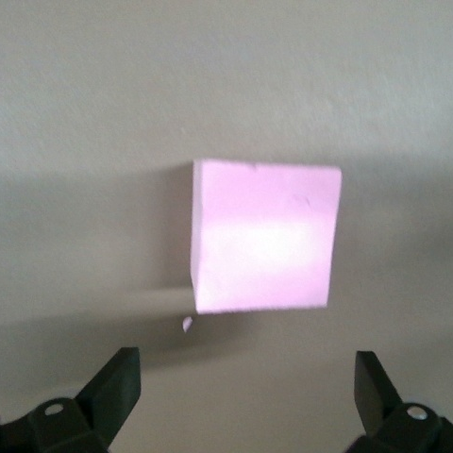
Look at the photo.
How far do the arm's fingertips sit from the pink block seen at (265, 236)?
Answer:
0.063 m
